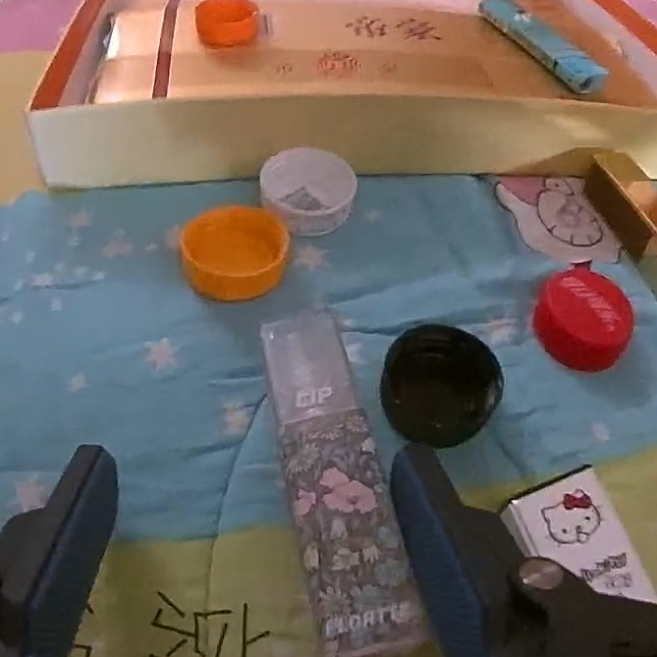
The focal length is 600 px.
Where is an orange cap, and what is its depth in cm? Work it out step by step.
Position in the image: (232, 249)
Edge pixels: (181, 253), (287, 253)
Size in pixels = 287 − 181 = 106 px
True size ≈ 3.0 cm
Depth = focal length × true size / size in pixels = 600 × 3.0 / 106 = 17.0 cm
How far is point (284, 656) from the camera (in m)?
0.106
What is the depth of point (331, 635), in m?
0.095
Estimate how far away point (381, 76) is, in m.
0.250
